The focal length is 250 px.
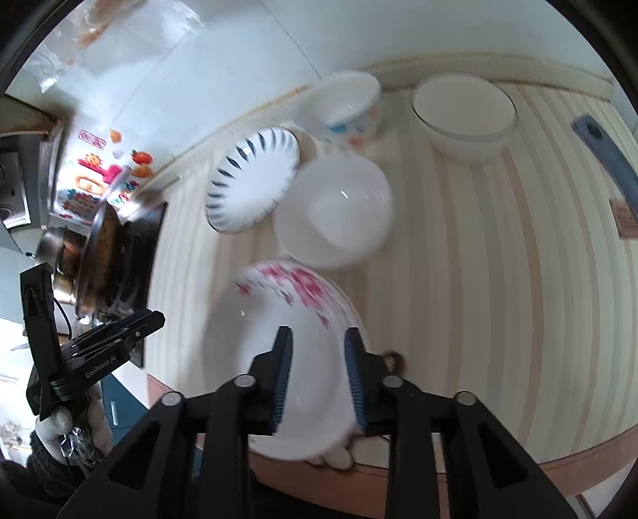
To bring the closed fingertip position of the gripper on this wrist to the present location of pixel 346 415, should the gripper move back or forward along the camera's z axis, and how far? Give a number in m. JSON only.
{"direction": "forward", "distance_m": 0.055}

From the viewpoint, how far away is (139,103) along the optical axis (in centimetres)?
27.8

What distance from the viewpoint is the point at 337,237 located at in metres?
0.270

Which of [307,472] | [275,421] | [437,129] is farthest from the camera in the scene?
[307,472]

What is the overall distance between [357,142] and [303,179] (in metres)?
0.083

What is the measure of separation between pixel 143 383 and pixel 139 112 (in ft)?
1.845

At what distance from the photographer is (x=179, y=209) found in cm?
46.6

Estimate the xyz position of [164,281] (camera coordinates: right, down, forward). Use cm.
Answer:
(-30.9, 2.3, 43.1)

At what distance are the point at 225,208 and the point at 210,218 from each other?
0.033m

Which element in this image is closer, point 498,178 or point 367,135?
point 498,178

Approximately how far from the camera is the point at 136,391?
430 millimetres

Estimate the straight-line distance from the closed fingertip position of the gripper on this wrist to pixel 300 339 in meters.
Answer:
0.127

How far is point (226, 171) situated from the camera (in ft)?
1.236

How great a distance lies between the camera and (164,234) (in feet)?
1.563

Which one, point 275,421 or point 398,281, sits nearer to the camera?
point 275,421

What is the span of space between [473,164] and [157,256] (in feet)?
1.947

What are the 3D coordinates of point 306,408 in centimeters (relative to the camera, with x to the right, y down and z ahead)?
(-1.2, 14.1, 22.5)

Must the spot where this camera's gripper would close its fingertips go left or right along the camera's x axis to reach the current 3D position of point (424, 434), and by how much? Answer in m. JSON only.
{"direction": "right", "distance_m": 0.027}

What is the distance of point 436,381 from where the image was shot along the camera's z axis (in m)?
0.193

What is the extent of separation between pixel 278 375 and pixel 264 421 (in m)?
0.020

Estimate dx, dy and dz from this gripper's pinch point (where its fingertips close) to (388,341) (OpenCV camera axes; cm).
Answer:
(6.7, 3.1, 9.4)

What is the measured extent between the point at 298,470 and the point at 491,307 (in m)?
0.276

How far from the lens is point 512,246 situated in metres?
0.184

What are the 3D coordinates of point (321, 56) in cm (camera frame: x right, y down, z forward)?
(0.5, -29.3, 24.6)

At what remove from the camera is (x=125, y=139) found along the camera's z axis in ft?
1.175

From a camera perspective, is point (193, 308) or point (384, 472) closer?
point (384, 472)

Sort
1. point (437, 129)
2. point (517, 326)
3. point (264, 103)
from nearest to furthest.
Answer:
point (517, 326), point (437, 129), point (264, 103)
